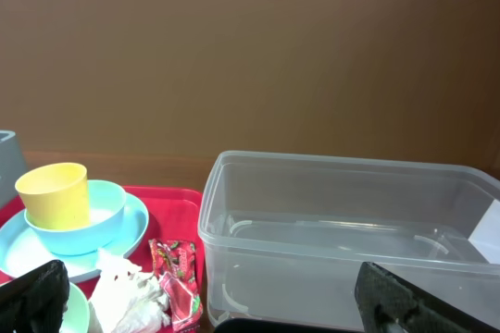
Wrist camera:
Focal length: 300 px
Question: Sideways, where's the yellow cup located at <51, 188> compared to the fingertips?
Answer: About 18.7 centimetres left.

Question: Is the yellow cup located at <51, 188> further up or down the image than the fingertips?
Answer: In the image, the yellow cup located at <51, 188> appears further up.

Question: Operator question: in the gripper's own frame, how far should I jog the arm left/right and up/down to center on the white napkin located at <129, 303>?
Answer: Go 7.6 centimetres left and 15.5 centimetres down.

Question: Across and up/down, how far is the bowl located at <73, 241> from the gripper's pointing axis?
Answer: Shift 15.3 centimetres left and 14.2 centimetres down.

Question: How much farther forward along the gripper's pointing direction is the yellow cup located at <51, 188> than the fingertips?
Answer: 23.0 centimetres along the approach axis.

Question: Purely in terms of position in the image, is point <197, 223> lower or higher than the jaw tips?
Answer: Point <197, 223> is higher in the image.

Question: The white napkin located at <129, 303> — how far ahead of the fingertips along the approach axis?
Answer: 12.2 centimetres forward.

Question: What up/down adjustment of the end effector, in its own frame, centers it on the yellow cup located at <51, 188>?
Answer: You'd move 9.6 centimetres down.

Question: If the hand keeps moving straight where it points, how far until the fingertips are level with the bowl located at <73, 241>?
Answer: About 19.1 centimetres, forward only.

